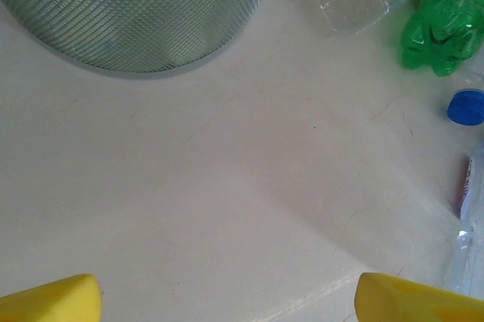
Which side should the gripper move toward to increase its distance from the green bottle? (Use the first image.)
left
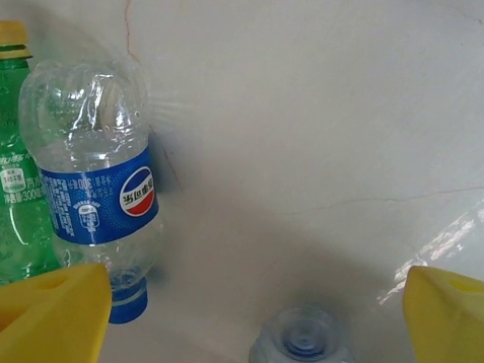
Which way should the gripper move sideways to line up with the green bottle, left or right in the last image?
left
